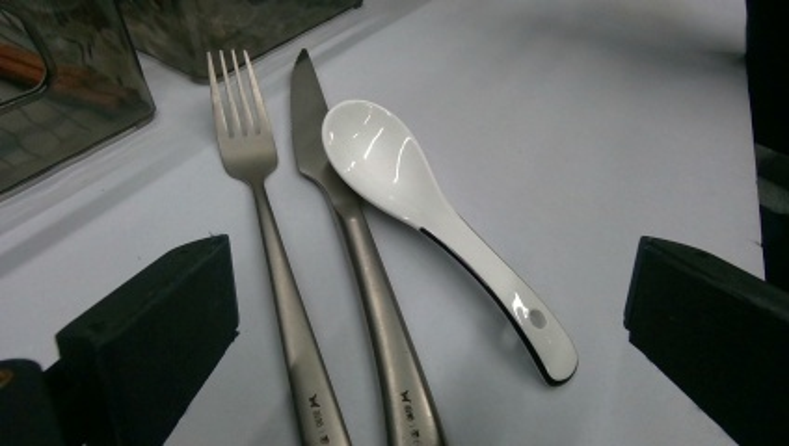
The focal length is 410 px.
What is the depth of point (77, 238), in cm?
14.3
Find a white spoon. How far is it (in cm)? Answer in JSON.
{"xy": [371, 144], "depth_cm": 17.0}
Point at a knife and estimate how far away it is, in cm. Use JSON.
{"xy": [410, 406], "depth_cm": 11.6}
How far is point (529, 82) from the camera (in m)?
0.254
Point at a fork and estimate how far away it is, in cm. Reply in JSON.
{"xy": [244, 138], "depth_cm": 18.2}
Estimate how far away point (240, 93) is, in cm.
19.0
